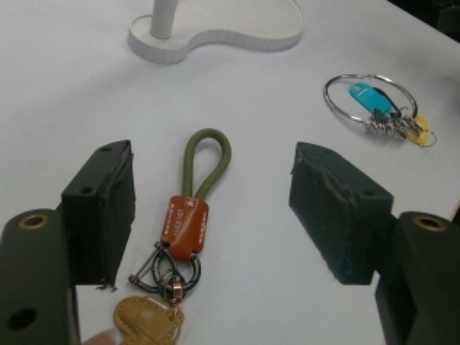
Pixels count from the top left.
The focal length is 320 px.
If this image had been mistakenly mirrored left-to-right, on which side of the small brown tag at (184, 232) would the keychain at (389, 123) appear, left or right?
left
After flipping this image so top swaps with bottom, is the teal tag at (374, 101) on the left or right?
right
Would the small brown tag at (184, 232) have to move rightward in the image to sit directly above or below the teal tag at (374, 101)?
yes
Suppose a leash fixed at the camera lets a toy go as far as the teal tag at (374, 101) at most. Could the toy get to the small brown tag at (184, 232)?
yes
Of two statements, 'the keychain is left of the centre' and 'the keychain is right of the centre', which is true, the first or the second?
the second
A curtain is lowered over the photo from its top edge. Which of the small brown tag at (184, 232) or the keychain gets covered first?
the keychain
